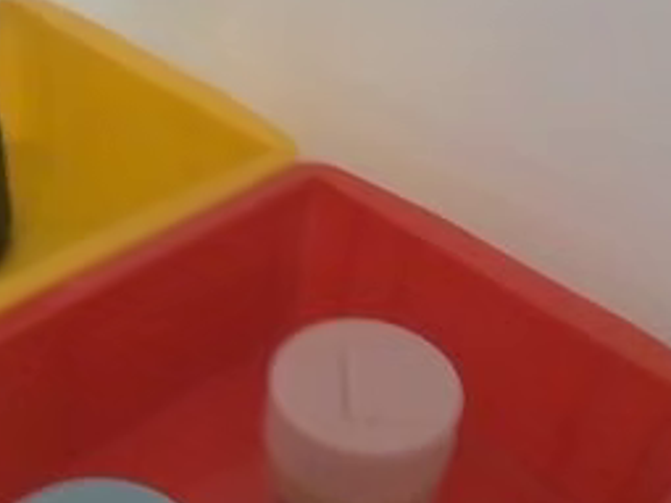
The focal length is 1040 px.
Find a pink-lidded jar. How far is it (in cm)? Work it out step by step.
Location: (367, 398)
Opposite edges: (271, 471), (442, 474)
Span in the image = √((442 − 271)² + (474 − 471)²) = 171 px
Real span ≈ 4.4 cm
Distance = focal length × real span / span in the image = 1040 × 4.4 / 171 = 26.8 cm
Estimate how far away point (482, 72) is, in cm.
40.1
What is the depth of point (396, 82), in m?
0.433
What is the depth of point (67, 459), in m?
0.343
